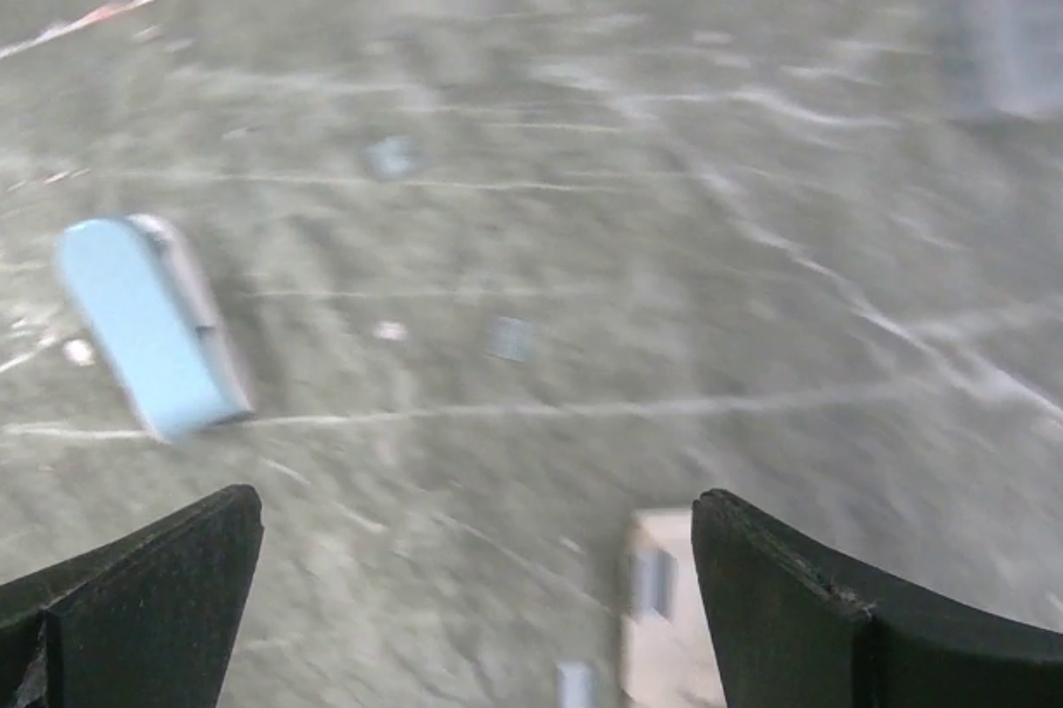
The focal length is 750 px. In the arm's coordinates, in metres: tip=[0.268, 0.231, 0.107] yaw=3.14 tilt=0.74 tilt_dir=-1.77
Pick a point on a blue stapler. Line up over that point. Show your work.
Blue stapler: pixel (128, 266)
Where the gripper would land: (436, 419)
Error right in the picture: about -0.080 m
Error up in the picture: about 0.049 m
Picture right, in the arm's axes = (cos(yaw), sin(yaw)) = (cos(3.14), sin(3.14)) = (-1.000, 0.002)
Picture up, in the arm's axes = (-sin(yaw), cos(yaw)) = (-0.002, -1.000)
Move = error right * picture right + error up * picture up = -0.080 * (-1.000, 0.002) + 0.049 * (-0.002, -1.000) = (0.080, -0.049) m
New position = tip + move = (0.268, 0.231) + (0.080, -0.049) = (0.348, 0.182) m
Distance to move = sqrt(0.080^2 + (-0.049)^2) = 0.094 m
Already lined up (within 0.02 m)? 0.094 >= 0.02, so no
